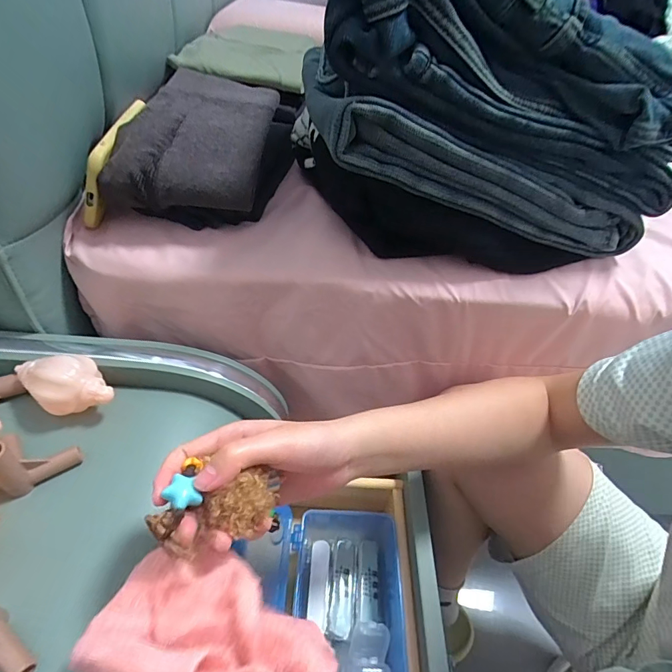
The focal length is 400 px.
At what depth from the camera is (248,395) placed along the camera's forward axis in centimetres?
40.2

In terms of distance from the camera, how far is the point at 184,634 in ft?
0.703

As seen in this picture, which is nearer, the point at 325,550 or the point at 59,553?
the point at 59,553

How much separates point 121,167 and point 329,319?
23.4cm

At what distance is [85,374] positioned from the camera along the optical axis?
34.1 cm

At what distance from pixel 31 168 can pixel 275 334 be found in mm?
274

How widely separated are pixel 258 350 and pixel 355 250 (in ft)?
0.489

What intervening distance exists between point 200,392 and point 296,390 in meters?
0.116

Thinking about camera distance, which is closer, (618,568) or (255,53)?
(618,568)

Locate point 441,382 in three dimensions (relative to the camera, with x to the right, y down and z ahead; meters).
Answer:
(0.125, 0.055, 0.478)

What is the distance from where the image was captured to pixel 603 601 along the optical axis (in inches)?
15.85

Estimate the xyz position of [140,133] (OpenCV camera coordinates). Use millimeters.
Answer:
(-184, -190, 380)

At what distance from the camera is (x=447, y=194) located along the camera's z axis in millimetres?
351

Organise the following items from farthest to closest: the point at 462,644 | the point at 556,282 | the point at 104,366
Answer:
the point at 462,644
the point at 556,282
the point at 104,366

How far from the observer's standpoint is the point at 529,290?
1.322ft

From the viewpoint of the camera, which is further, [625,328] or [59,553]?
[625,328]

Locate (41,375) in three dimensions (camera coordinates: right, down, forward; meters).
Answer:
(-0.238, 0.032, 0.326)

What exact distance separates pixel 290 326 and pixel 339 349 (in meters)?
0.058

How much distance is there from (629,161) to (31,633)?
57.4 cm

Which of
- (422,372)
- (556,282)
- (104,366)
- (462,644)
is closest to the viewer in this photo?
(104,366)

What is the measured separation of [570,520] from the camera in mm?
404

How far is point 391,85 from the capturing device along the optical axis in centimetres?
29.9

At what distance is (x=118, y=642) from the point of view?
0.654 feet
